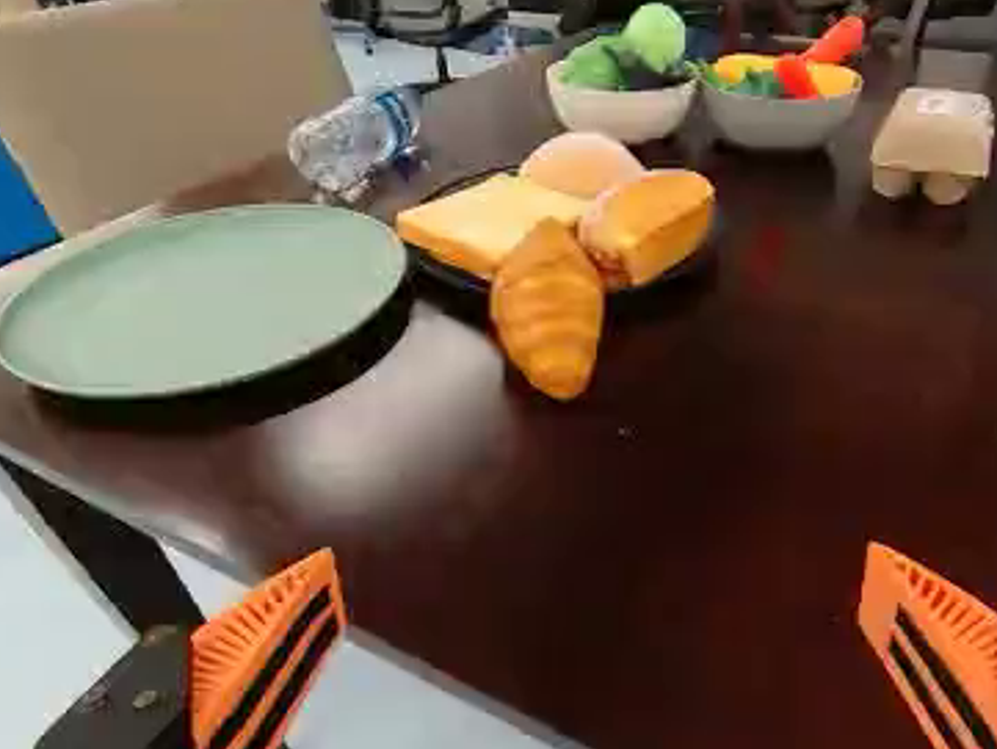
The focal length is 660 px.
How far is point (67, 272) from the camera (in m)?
0.473
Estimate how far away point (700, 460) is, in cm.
33.9
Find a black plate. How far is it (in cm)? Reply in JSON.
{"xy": [457, 277], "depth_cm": 45.7}
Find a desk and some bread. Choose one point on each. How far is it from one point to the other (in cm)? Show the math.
Desk: at (910, 462), depth ~ 33.5 cm
Bread: at (487, 219), depth ~ 47.8 cm
Difference in the image plane ~ 28.9 cm
Depth difference = 47.8 - 33.5 = 14.3 cm
Straight-line distance = sqrt(difference in the image plane**2 + depth difference**2) = sqrt(28.9**2 + 14.3**2) = 32.2 cm
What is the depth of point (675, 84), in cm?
67.2
